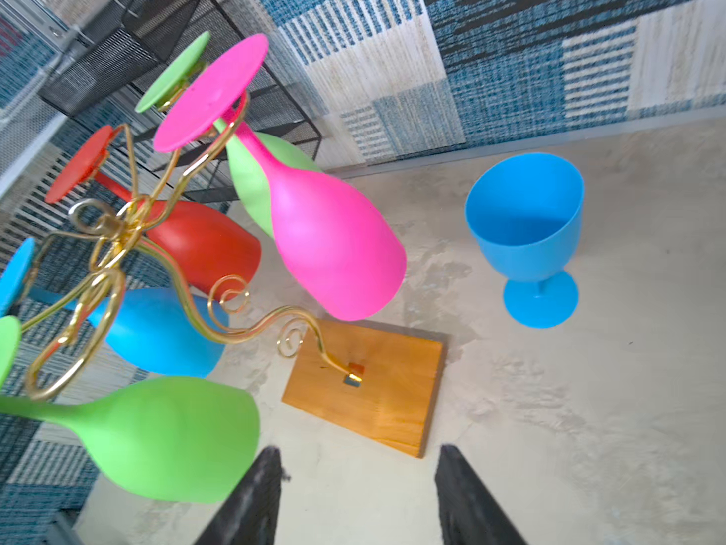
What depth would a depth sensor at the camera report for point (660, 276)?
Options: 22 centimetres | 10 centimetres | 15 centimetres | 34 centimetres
34 centimetres
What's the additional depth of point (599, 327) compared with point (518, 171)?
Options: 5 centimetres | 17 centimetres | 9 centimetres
5 centimetres
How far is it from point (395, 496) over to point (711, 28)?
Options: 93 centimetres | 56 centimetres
56 centimetres
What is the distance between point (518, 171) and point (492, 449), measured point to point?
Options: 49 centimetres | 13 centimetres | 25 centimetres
25 centimetres
